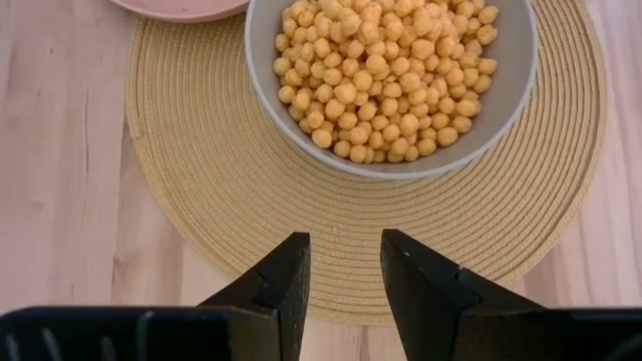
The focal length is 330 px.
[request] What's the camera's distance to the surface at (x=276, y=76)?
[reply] 0.209 metres.
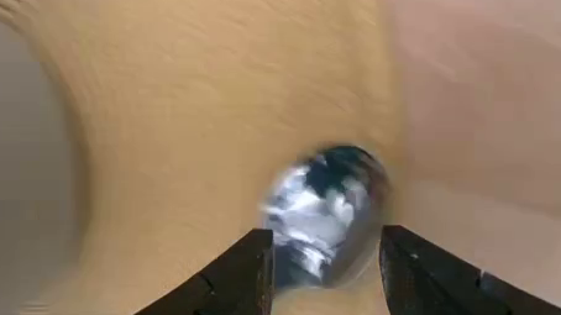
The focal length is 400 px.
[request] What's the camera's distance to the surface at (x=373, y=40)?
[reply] 0.113 metres.
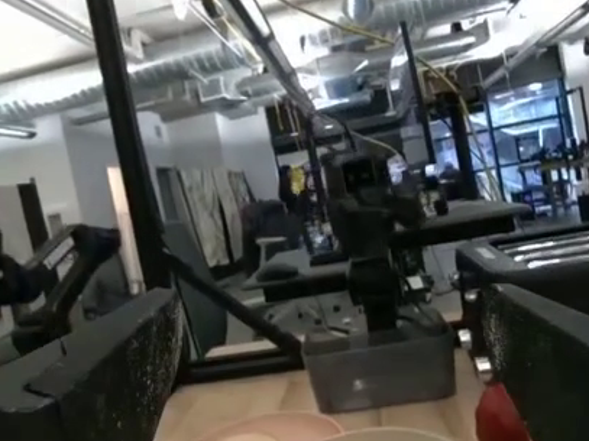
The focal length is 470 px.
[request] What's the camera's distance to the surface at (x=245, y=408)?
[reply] 0.652 metres.
